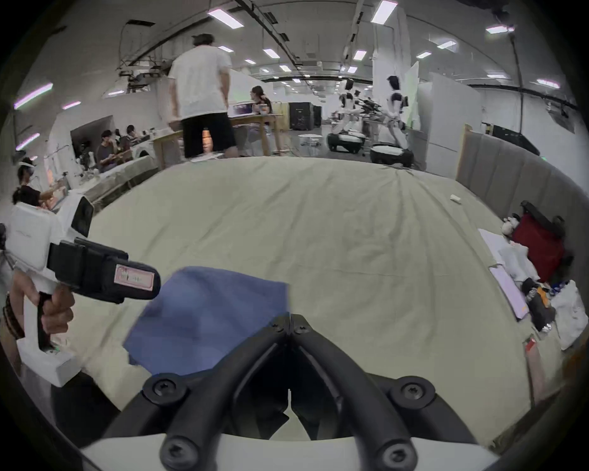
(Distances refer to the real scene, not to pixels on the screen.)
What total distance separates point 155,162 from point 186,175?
1.400 m

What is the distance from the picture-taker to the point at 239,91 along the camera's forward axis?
17.929 feet

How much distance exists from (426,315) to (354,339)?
0.427ft

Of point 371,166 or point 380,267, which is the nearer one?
point 380,267

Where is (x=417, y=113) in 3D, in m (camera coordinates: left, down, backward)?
(-2.232, -2.207, -2.239)

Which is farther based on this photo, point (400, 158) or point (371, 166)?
point (400, 158)

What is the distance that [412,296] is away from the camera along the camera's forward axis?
0.243m

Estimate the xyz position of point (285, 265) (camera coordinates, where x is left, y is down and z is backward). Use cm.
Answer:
(1.5, 5.2, -31.1)

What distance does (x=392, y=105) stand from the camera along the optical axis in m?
1.896

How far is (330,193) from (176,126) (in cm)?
257.3

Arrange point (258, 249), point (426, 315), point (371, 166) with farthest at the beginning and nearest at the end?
1. point (371, 166)
2. point (258, 249)
3. point (426, 315)

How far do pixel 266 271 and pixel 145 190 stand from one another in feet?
2.992

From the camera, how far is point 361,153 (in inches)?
125.16

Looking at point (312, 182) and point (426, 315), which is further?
point (312, 182)

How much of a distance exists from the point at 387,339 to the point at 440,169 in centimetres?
327.4

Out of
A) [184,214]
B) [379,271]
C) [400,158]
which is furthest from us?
[400,158]

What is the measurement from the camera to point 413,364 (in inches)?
6.28

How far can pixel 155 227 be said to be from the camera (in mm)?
422

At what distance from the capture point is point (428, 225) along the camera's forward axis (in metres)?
0.402

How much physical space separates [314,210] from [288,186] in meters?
0.187

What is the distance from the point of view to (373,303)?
0.797ft

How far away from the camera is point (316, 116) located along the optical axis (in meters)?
6.548

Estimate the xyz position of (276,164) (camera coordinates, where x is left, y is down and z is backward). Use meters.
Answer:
(0.088, -0.348, -0.834)
